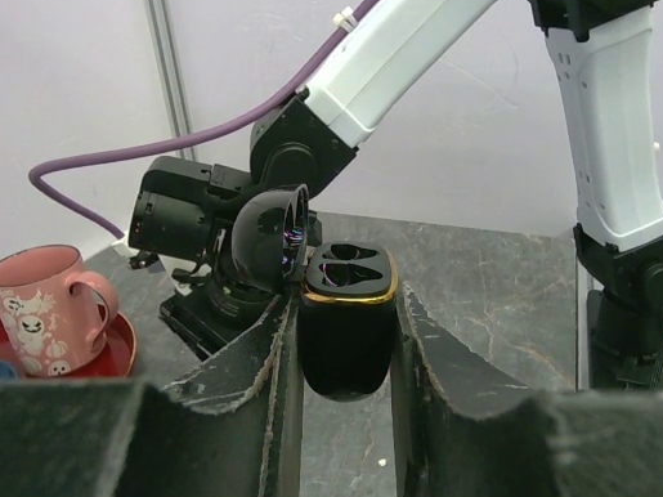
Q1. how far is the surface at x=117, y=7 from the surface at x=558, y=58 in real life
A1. Around 741 mm, point to point.

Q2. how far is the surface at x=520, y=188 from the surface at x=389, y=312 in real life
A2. Around 728 mm, point to point.

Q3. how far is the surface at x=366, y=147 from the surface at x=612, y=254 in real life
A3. Around 498 mm, point to point.

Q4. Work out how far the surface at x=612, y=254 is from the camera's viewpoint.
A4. Estimated at 425 mm.

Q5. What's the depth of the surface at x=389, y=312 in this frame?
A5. That's 116 mm.

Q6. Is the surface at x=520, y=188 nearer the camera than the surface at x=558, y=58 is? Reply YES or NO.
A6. NO

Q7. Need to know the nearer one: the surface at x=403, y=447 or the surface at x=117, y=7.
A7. The surface at x=403, y=447, by the look of it.

